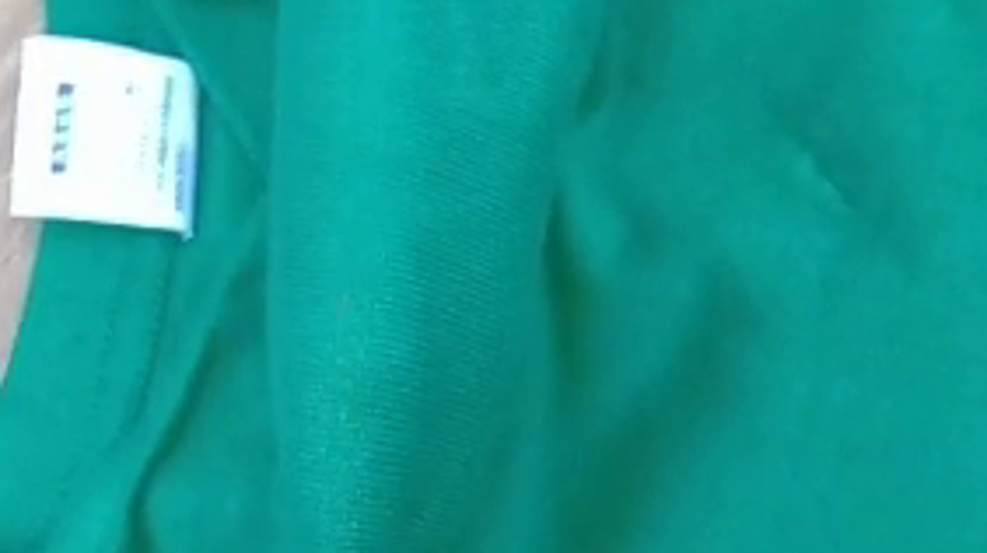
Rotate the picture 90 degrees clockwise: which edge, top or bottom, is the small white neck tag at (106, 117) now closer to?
top
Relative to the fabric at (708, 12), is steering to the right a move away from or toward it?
toward
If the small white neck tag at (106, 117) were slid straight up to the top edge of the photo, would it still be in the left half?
yes
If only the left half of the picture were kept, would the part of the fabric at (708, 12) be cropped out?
yes
